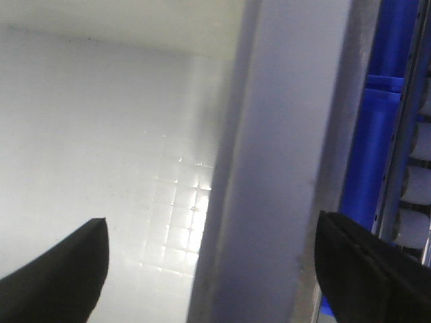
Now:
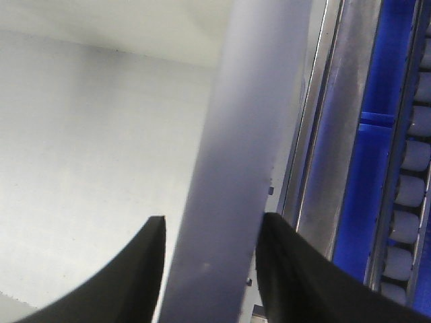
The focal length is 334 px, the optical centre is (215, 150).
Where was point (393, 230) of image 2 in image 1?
[399, 236]
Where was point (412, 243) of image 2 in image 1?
[421, 251]
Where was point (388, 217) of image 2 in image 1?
[394, 220]
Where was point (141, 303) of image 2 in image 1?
on the gripper
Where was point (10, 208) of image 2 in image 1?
out of view
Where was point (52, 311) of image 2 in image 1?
on the gripper
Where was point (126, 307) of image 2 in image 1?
on the gripper
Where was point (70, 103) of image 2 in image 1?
out of view
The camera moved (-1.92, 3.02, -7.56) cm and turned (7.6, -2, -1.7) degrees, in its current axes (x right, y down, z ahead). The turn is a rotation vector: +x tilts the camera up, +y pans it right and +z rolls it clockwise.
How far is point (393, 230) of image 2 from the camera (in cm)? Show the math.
Same point in image 1: (399, 236)
Lens distortion: small
With the camera's turn undone = (399, 236) rotated by (-7.6, 2, 1.7) degrees = (420, 294)
Parallax in y = 294 - 230 = 64 px
Pixels from centre = 294 - 150 = 144 px
Depth = (focal length · move down - pixels from centre · move ahead) / parallax = (334 · 3.02 - 144 · (-7.56)) / 64 = (1008.68 - (-1088.64)) / 64 = 2097.32 / 64 = 32.8 cm
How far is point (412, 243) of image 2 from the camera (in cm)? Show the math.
Same point in image 1: (421, 251)
Lens distortion: small
With the camera's turn undone = (421, 251) rotated by (-7.6, 2, 1.7) degrees = (445, 312)
Parallax in y = 312 - 243 = 69 px
Pixels from centre = 312 - 150 = 162 px
Depth = (focal length · move down - pixels from centre · move ahead) / parallax = (334 · 3.02 - 162 · (-7.56)) / 69 = (1008.68 - (-1224.72)) / 69 = 2233.4 / 69 = 32.4 cm
